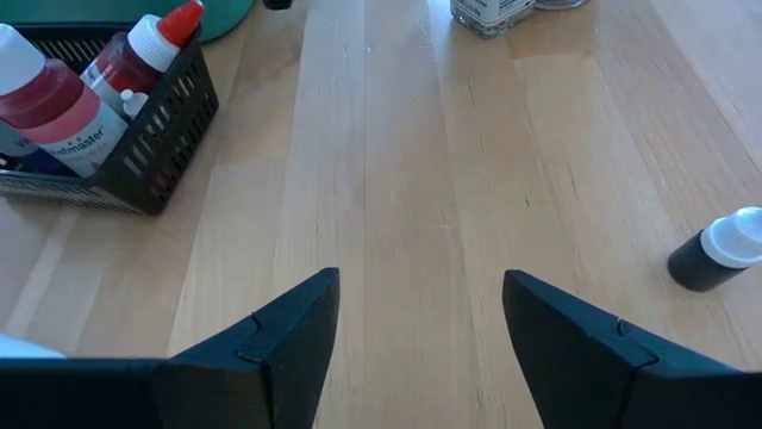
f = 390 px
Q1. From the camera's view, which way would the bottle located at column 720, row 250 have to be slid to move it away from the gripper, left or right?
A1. right

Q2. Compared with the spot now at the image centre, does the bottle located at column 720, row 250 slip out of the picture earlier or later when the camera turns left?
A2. earlier

